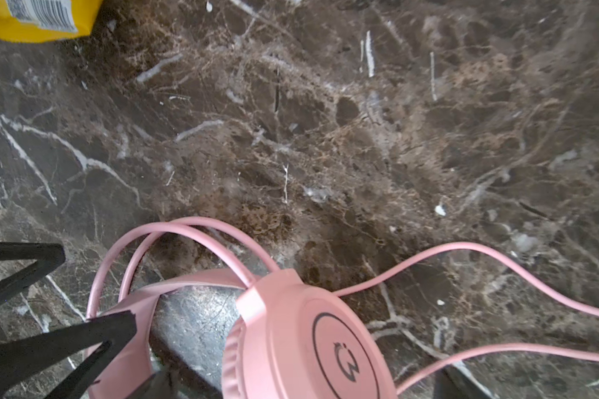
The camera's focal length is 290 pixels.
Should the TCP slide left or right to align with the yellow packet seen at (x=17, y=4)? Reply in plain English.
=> Horizontally, the yellow packet seen at (x=17, y=4) is offset from the gripper to the left.
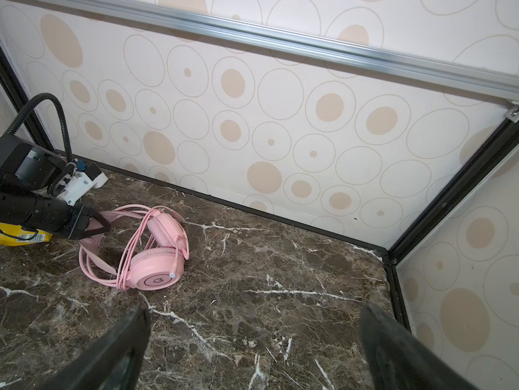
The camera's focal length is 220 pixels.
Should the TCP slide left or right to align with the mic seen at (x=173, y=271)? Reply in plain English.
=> Horizontally, the mic seen at (x=173, y=271) is offset from the gripper to the left.
